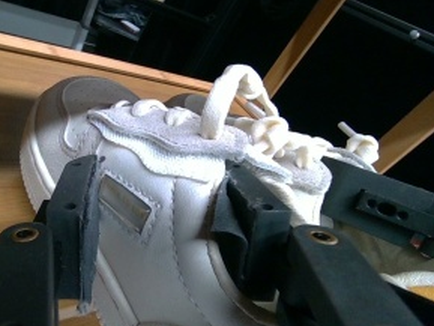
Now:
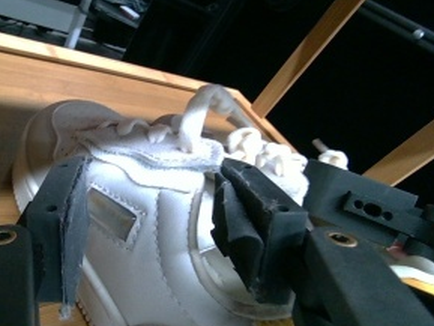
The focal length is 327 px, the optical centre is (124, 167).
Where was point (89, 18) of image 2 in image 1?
[90, 33]
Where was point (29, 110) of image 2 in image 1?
[32, 100]
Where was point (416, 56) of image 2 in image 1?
[416, 53]
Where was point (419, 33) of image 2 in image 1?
[416, 34]
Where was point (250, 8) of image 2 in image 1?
[247, 16]
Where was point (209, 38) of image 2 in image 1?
[208, 47]
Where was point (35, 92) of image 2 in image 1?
[38, 85]
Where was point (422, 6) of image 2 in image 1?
[416, 7]
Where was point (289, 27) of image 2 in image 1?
[286, 33]
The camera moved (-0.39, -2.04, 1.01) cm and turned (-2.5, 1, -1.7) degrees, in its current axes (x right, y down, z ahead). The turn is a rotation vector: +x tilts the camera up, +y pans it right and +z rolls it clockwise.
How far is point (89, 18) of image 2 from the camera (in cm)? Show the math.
In image 1: (90, 33)
Lens distortion: small
Without the rotation = (90, 33) rotated by (2.5, -1, 1.7) degrees = (88, 15)
Disparity in y = 15 - 18 = -3 px, too small to triangulate
Depth ~ 167.1 cm
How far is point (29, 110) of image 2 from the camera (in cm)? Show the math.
In image 1: (32, 100)
Lens distortion: small
Without the rotation = (32, 100) rotated by (2.5, -1, 1.7) degrees = (27, 82)
Disparity in y = 82 - 110 = -28 px
Pixels from centre = 82 - 167 = -85 px
Depth = (focal length * move down - pixels from centre * move ahead) / disparity = (327 * (-2.04) - (-85) * 1.01) / (-28) = (-667.08 - (-85.85)) / (-28) = -581.23 / (-28) = 20.8 cm
